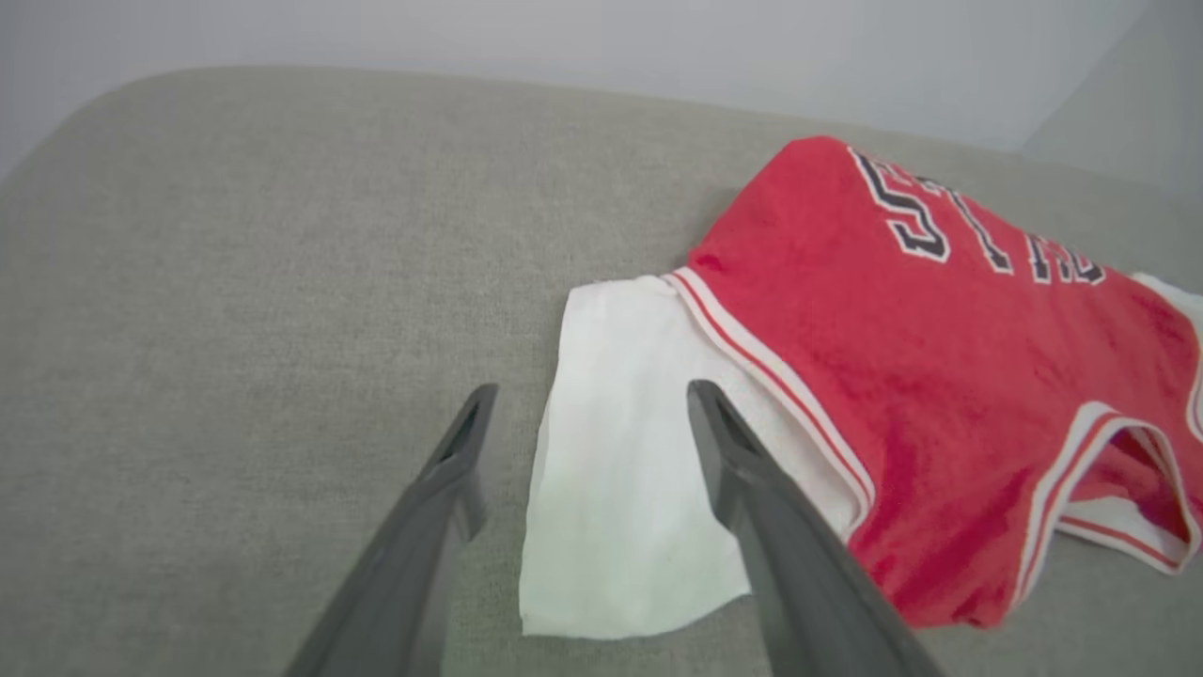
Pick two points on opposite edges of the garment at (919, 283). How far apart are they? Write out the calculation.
True size ≈ 22.2 cm
Edge pixels: (822, 138), (1091, 540)
Apparent size = sqrt((1091 - 822)^2 + (540 - 138)^2) = 484 px
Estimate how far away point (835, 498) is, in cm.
16.5
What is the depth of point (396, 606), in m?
0.059
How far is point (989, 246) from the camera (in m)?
0.202
